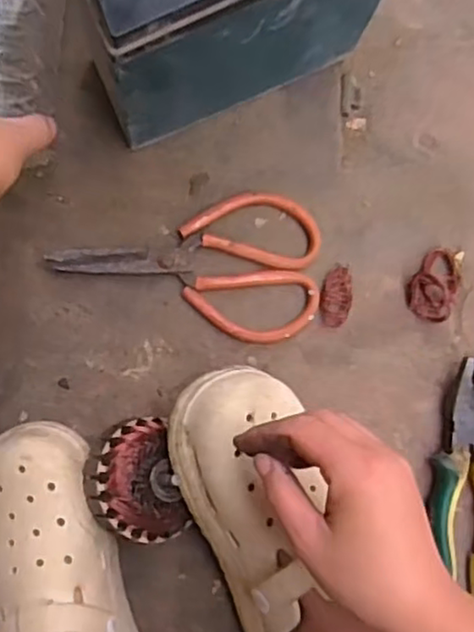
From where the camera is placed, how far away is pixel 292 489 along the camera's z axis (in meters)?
0.36

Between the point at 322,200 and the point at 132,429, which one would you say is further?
the point at 322,200

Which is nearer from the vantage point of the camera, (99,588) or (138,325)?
(99,588)

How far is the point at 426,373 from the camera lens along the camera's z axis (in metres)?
0.53

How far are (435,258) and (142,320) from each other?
8.90 inches

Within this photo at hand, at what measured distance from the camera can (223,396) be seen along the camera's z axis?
1.420ft

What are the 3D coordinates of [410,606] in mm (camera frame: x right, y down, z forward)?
(84, 141, 321)

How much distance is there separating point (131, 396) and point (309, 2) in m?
0.28

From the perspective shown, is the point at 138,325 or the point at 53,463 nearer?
the point at 53,463

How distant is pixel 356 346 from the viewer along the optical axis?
0.53 metres

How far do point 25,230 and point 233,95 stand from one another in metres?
0.18

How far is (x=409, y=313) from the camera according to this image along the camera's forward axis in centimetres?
53.3

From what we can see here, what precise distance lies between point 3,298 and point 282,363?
221mm

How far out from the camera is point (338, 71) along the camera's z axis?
0.55 meters

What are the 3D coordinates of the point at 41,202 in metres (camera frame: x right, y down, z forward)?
(-0.150, -0.085, 0.517)

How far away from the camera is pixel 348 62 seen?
0.55 m

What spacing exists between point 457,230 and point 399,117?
0.10m

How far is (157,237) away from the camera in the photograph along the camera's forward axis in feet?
1.71

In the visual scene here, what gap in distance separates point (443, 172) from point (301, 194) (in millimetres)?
108

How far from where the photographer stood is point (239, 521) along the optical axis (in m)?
0.43

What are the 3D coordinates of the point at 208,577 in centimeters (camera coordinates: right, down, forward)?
(-2.2, 20.6, 51.2)
